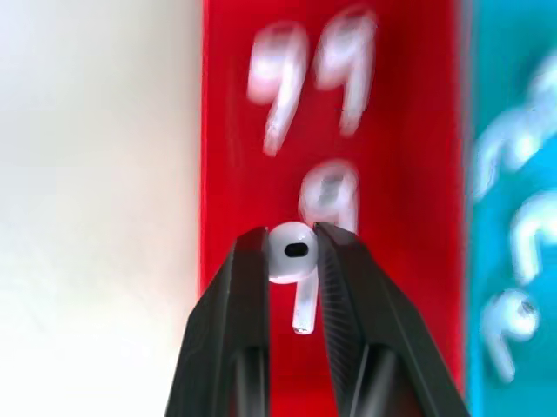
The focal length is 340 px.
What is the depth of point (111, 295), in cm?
12.7
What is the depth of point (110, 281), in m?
0.127
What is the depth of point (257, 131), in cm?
13.3
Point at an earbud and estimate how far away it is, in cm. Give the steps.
Position in the image: (279, 52)
Opposite edges: (265, 153), (284, 21)
Apparent span = √((284 - 265)² + (153 - 21)²) = 133 px
Actual span ≈ 5.1 cm
Depth = focal length × actual span / apparent span = 340 × 5.1 / 133 = 13.0 cm
